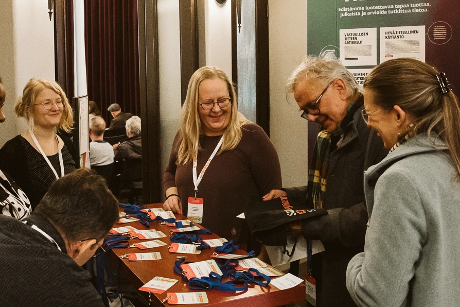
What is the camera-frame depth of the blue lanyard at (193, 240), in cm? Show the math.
Edges: (171, 233), (211, 233)
Real span parallel to the image plane ≈ 16.3 cm
Apparent span = 211 - 171 = 40 px
Focal length ≈ 510 px
Depth = focal length × real span / apparent span = 510 × 16.3 / 40 = 207.8 cm
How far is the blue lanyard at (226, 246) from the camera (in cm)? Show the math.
Edges: (215, 252), (236, 242)
Real span parallel to the image plane ≈ 9.0 cm
Apparent span = √((236 - 215)² + (252 - 242)²) = 23 px
Depth = focal length × real span / apparent span = 510 × 9.0 / 23 = 199.6 cm
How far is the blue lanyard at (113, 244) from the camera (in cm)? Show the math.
Edges: (101, 246), (128, 241)
Real span parallel to the image plane ≈ 11.0 cm
Apparent span = √((128 - 101)² + (246 - 241)²) = 27 px
Depth = focal length × real span / apparent span = 510 × 11.0 / 27 = 207.8 cm
